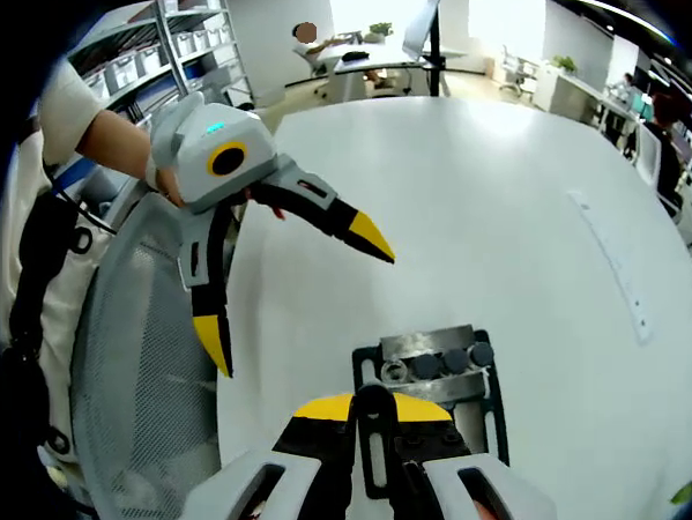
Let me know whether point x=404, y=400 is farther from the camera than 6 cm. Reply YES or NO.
YES
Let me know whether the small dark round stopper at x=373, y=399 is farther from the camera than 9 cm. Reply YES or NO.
YES
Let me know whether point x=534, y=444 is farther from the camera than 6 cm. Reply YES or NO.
YES
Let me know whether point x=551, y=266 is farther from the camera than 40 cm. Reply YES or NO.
NO
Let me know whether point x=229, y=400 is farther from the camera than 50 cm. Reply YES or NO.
NO
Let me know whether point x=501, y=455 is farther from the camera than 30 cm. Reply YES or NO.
NO
